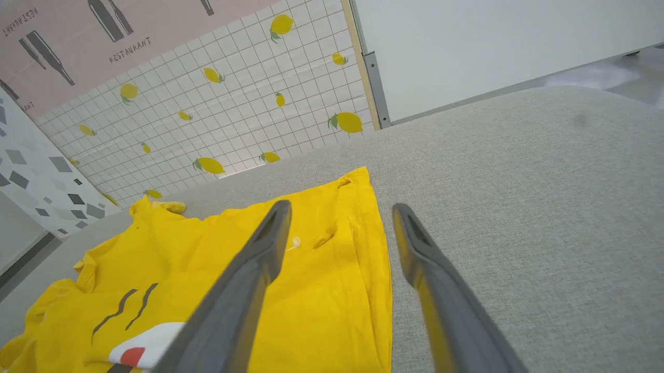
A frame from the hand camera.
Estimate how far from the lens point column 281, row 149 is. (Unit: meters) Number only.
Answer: 1.009
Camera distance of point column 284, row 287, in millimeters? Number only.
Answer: 214
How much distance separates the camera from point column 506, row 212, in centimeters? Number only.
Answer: 21.3
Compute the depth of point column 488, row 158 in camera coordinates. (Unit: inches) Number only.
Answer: 10.8
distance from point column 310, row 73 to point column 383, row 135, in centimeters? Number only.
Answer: 53.6
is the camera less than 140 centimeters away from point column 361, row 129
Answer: yep
